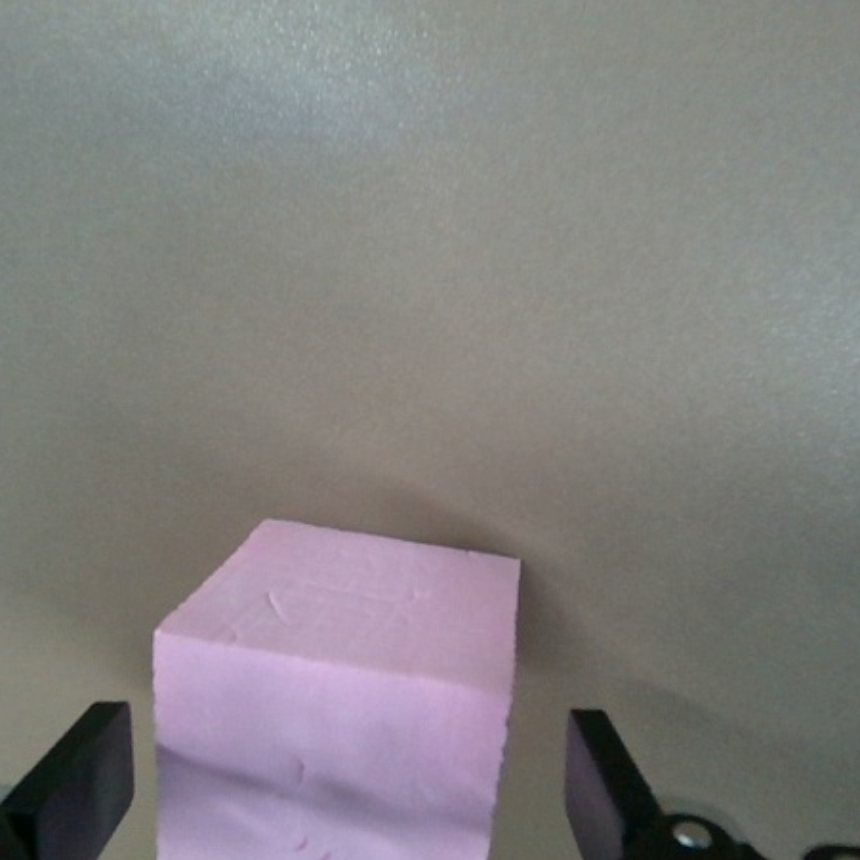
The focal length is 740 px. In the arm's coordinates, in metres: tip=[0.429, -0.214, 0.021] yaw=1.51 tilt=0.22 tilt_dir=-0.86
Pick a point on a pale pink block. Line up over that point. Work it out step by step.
Pale pink block: pixel (340, 735)
Going straight down, the gripper lands at: (350, 745)
Gap right in the image ~ 0.007 m
Gap up in the image ~ 0.023 m
Image right, in the arm's axes = (cos(yaw), sin(yaw)) = (cos(1.51), sin(1.51)) = (0.061, 0.998)
Image up, in the arm's axes = (-sin(yaw), cos(yaw)) = (-0.998, 0.061)
Move = gap right * image right + gap up * image up = 0.007 * (0.061, 0.998) + 0.023 * (-0.998, 0.061) = (-0.023, 0.008) m
Target = tip + move = (0.429, -0.214) + (-0.023, 0.008) = (0.406, -0.206) m
Distance to move = sqrt((-0.023)**2 + 0.008**2) = 0.024 m
Already lined up (within 0.02 m)? 0.024 >= 0.02, so no
